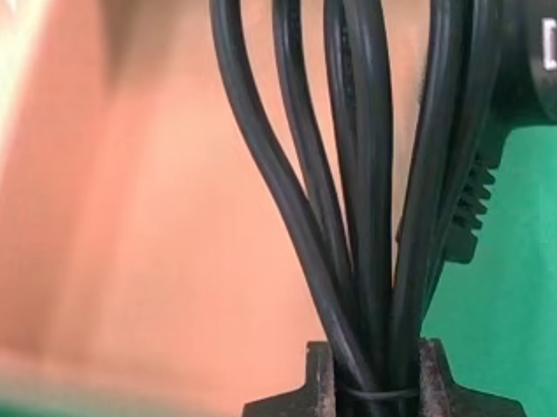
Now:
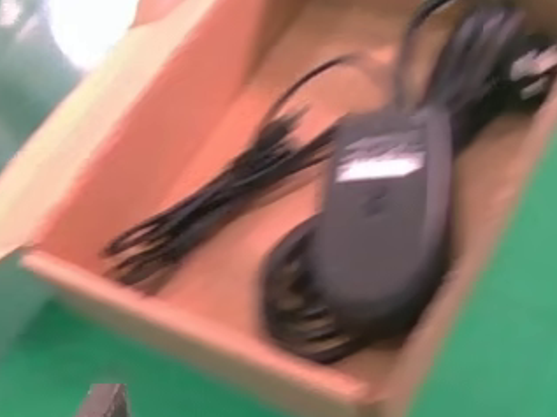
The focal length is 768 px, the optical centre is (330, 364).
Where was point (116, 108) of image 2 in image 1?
out of view
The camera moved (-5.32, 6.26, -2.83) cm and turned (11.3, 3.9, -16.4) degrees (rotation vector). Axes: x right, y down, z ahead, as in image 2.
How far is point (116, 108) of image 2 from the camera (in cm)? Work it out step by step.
In image 1: out of view, so can't triangulate
Estimated depth ≈ 39.0 cm
